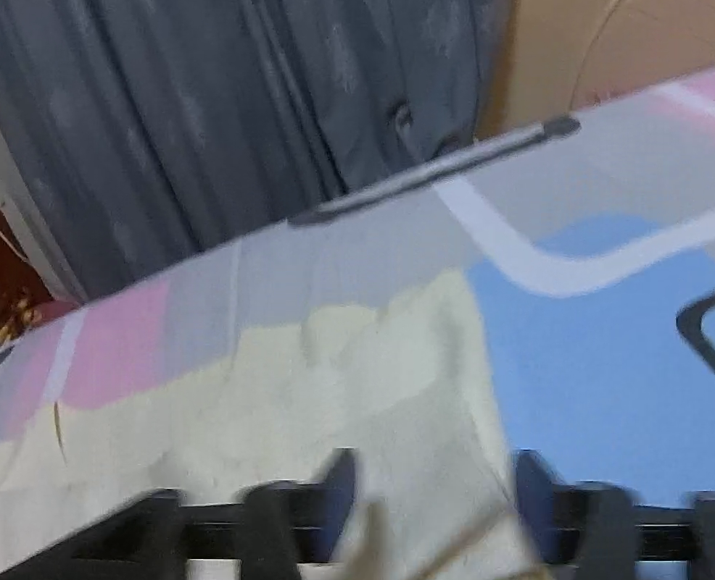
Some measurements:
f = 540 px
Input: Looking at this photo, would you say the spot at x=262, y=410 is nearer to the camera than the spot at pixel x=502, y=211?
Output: yes
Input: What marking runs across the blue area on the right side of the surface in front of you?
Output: A curved white band
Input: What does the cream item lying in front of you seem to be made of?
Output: It seems to be made of soft fabric.
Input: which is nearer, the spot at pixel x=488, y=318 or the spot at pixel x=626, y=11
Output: the spot at pixel x=488, y=318
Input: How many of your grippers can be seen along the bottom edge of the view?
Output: Two
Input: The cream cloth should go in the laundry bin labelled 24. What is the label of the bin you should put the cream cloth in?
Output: Bin 24
